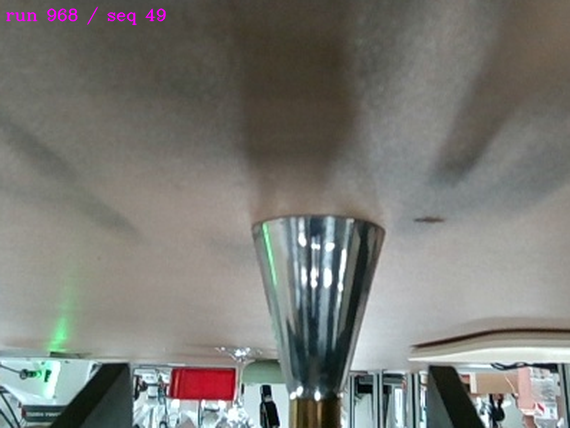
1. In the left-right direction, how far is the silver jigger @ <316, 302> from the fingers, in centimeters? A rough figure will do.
Measured sideways from the fingers, the position of the silver jigger @ <316, 302> is 1 cm to the right.
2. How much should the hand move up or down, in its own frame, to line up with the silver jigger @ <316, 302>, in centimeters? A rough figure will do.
The gripper's vertical error to the silver jigger @ <316, 302>, expressed in its own frame, is 3 cm up.
